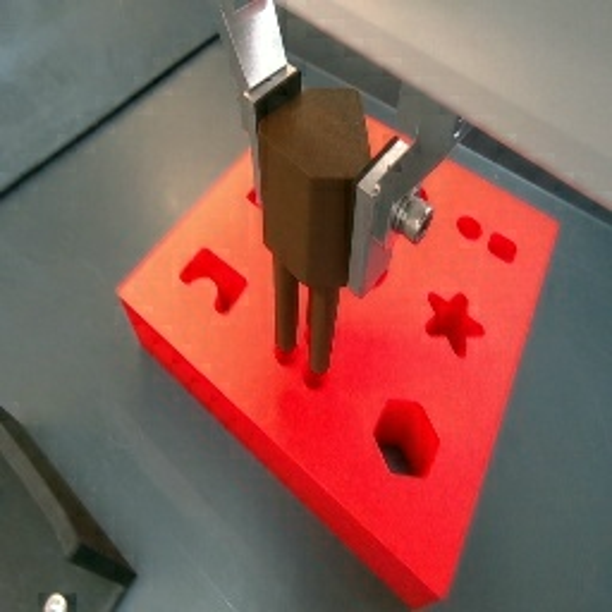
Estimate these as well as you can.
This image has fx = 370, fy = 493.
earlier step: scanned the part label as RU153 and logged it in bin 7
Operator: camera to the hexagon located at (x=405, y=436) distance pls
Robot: 0.231 m
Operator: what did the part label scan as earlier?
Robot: the part label scanned as RU153.
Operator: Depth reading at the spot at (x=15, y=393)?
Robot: 0.258 m
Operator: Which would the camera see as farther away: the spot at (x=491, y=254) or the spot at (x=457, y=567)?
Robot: The spot at (x=491, y=254)
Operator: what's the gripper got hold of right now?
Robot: it's holding a brown angular block with two prongs pointing down.
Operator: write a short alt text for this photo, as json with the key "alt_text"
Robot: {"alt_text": "a gripper holding a brown two-pronged peg over a red block with shaped holes"}
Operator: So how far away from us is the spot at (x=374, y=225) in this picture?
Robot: 0.112 m
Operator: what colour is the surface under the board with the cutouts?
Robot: the surface is dark grey.
